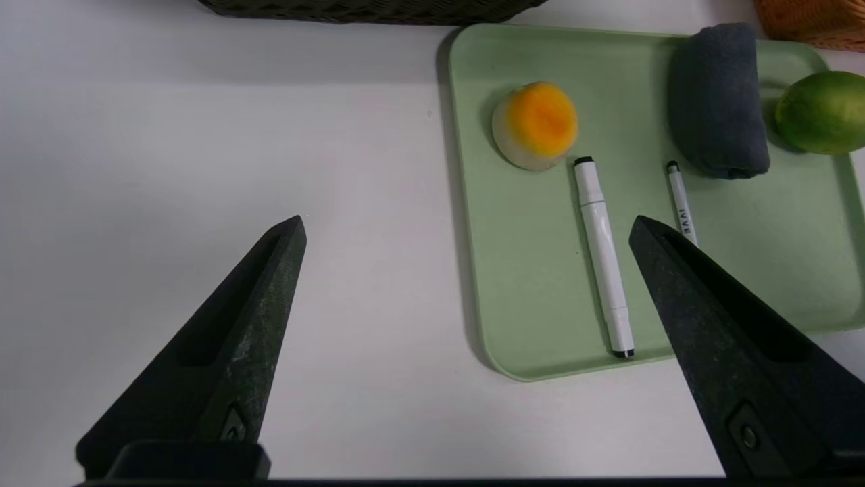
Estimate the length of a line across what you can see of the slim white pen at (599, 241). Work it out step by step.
Actual size ≈ 15.4 cm
Opposite edges: (582, 158), (625, 358)
Apparent size = √((625 − 582)² + (358 − 158)²) = 205 px
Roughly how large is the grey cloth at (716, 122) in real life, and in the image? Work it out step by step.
Actual size ≈ 12.2 cm
Opposite edges: (705, 28), (723, 178)
Apparent size = √((723 − 705)² + (178 − 28)²) = 151 px
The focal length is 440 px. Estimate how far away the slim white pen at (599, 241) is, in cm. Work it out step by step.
Distance from the camera = focal length × actual size ÷ apparent size = 440 × 15.4 ÷ 205 = 33.1 cm
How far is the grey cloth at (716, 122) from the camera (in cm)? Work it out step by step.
Distance from the camera = focal length × actual size ÷ apparent size = 440 × 12.2 ÷ 151 = 35.5 cm
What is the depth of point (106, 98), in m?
0.280
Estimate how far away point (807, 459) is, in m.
0.063
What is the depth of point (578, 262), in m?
0.335
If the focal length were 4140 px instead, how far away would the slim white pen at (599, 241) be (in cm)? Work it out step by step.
Distance from the camera = focal length × actual size ÷ apparent size = 4140 × 15.4 ÷ 205 = 311.0 cm
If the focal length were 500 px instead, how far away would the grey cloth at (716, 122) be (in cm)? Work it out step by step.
Distance from the camera = focal length × actual size ÷ apparent size = 500 × 12.2 ÷ 151 = 40.4 cm
